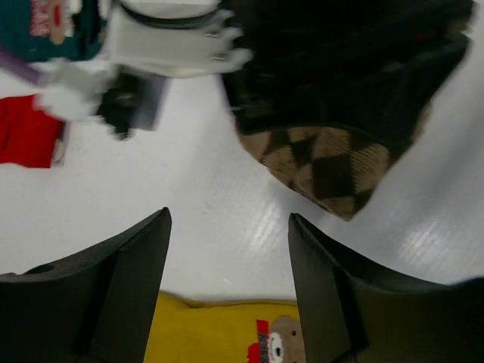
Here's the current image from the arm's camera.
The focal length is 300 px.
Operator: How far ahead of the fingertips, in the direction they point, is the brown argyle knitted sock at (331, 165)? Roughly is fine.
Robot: 0.04 m
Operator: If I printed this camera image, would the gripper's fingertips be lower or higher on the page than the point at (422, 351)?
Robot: higher
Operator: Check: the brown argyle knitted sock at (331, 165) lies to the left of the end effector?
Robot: no
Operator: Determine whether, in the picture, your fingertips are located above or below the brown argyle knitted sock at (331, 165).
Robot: below
